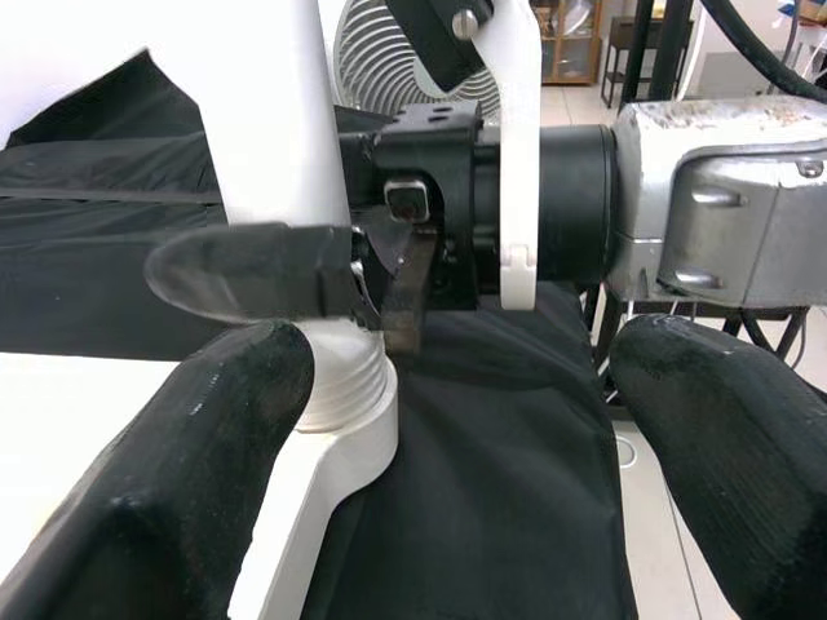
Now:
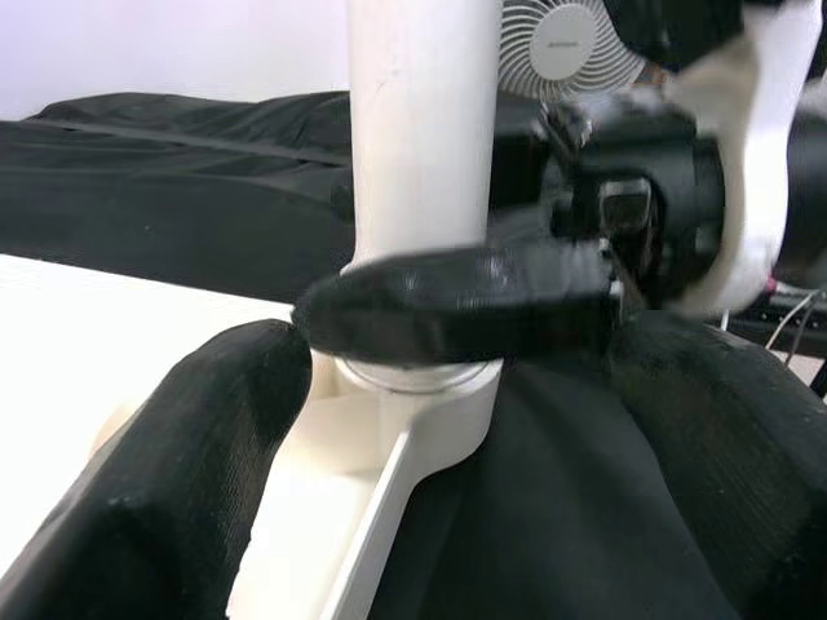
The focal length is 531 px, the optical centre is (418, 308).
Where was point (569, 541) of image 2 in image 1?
[466, 539]
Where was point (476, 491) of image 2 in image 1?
[387, 508]
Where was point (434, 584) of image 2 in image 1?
[354, 597]
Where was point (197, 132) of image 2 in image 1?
[98, 185]
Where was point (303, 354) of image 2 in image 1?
on the gripper
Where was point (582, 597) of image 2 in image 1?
[477, 584]
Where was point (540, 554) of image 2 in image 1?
[443, 555]
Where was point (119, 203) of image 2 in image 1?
[26, 276]
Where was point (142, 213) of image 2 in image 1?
[51, 284]
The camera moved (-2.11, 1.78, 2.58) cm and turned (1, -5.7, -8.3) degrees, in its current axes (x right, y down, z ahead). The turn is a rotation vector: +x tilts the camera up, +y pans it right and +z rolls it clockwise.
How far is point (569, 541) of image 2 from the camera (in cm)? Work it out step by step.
Same point in image 1: (466, 539)
Lens distortion: small
With the camera's turn undone = (466, 539) rotated by (-1, 5.7, 8.3) degrees = (485, 561)
Shift in x = 485 − 569 = -84 px
Pixels from centre = 485 − 418 = 67 px
Depth = (focal length × move right − pixels from centre × move ahead) ÷ shift = (531 × (-2.11) − 67 × 2.58) ÷ (-84) = (-1120.41 − 172.86) ÷ (-84) = -1293.27 ÷ (-84) = 15.4 cm
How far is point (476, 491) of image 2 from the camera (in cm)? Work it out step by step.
Same point in image 1: (387, 508)
Lens distortion: small
With the camera's turn undone = (387, 508) rotated by (-1, 5.7, 8.3) degrees = (410, 515)
Shift in x = 410 − 476 = -66 px
Pixels from centre = 410 − 418 = -8 px
Depth = (focal length × move right − pixels from centre × move ahead) ÷ shift = (531 × (-2.11) − (-8) × 2.58) ÷ (-66) = (-1120.41 − (-20.64)) ÷ (-66) = -1099.77 ÷ (-66) = 16.7 cm
